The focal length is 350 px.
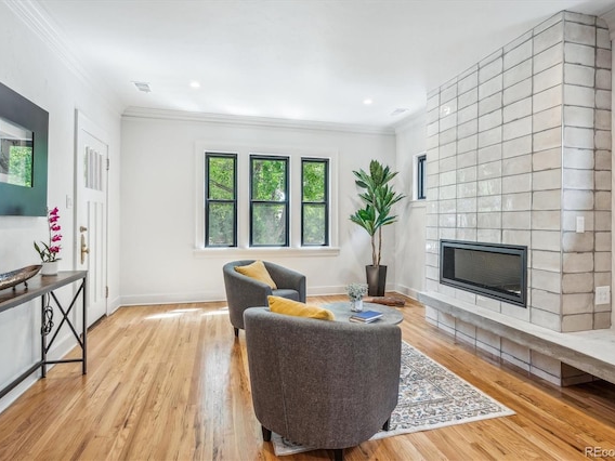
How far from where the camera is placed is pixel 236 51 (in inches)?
123

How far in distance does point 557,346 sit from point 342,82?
3072 millimetres

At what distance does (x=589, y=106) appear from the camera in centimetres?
259

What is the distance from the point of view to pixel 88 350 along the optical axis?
10.4ft

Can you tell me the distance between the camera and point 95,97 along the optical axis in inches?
150

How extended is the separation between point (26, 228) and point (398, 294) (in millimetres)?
4644

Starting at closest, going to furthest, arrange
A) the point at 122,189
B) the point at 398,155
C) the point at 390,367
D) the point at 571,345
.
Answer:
the point at 390,367
the point at 571,345
the point at 122,189
the point at 398,155

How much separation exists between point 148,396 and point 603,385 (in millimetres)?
3172

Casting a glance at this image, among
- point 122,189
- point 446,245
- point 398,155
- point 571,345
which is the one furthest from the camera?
point 398,155

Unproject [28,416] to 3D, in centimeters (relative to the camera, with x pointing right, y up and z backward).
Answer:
(-165, -110, -211)

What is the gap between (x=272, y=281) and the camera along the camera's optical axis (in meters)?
3.72

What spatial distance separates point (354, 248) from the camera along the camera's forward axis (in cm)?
561

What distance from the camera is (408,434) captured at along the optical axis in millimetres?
1924

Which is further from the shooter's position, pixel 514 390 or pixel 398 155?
pixel 398 155

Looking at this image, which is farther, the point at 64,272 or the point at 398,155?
the point at 398,155

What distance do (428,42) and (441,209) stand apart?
1.67 meters

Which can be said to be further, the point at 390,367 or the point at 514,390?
the point at 514,390

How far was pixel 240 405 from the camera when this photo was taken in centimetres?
224

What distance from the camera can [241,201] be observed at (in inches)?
203

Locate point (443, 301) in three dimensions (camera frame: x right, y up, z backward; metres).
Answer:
(1.34, -0.70, -3.49)

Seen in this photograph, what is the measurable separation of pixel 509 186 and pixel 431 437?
82.2 inches

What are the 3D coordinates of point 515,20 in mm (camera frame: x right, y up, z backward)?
(1560, 1576, -2645)

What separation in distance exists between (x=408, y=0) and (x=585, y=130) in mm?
1586
